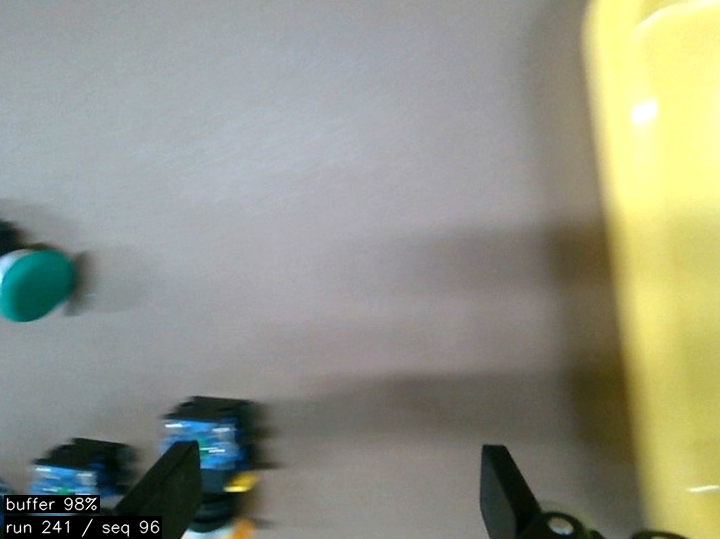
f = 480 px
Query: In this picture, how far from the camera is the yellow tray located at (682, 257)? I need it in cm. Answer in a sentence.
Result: That's 20 centimeters.
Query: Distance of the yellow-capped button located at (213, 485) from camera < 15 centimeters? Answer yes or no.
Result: no
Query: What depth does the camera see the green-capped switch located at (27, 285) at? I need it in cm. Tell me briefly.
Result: Depth: 24 centimeters.
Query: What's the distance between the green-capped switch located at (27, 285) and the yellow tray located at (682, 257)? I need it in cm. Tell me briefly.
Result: Somewhere around 30 centimeters.
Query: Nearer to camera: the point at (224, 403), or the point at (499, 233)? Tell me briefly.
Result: The point at (499, 233), I think.
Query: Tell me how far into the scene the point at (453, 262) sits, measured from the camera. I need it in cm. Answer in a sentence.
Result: I'd say 22 centimeters.
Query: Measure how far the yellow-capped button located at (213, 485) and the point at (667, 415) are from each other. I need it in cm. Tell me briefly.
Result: Somewhere around 22 centimeters.
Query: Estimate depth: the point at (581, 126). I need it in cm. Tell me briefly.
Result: Looks like 20 centimeters.
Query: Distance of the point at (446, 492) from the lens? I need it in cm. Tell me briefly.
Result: Looks like 24 centimeters.
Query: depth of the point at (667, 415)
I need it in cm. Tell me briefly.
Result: Somewhere near 21 centimeters.
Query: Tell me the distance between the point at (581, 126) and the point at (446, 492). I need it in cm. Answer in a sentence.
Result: They're about 19 centimeters apart.
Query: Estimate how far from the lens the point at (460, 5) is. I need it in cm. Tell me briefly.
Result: Approximately 20 centimeters.
